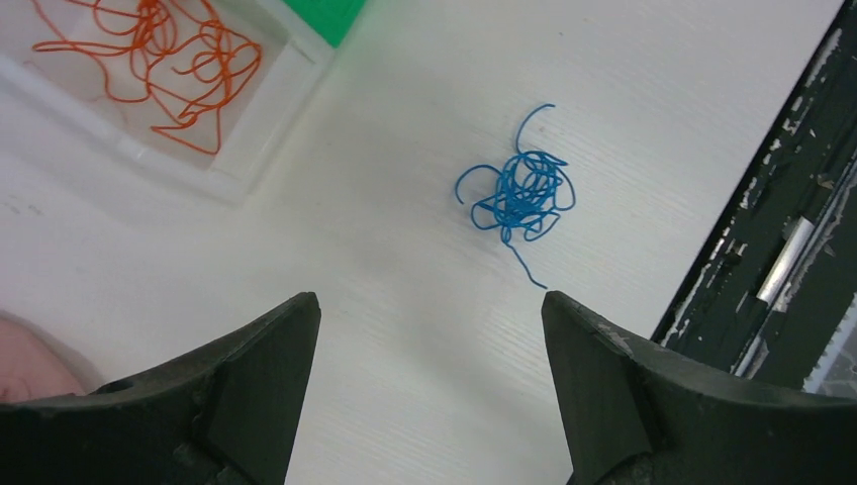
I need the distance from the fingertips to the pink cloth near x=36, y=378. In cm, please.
31.9
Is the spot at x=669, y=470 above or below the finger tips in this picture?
below
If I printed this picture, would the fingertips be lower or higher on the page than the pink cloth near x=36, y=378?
higher
